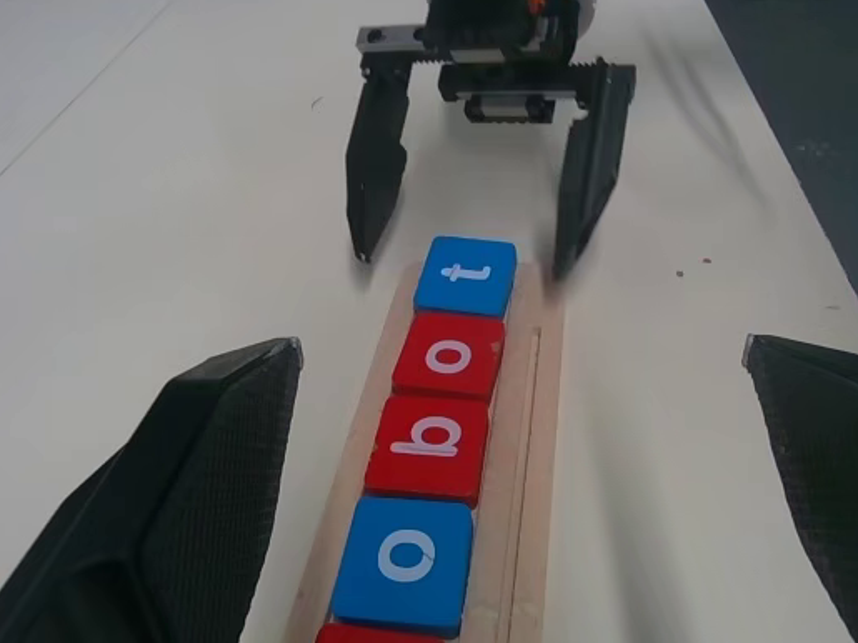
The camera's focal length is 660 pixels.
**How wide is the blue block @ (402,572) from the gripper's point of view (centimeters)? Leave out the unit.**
3.1

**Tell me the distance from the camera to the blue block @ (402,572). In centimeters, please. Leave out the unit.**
15.7

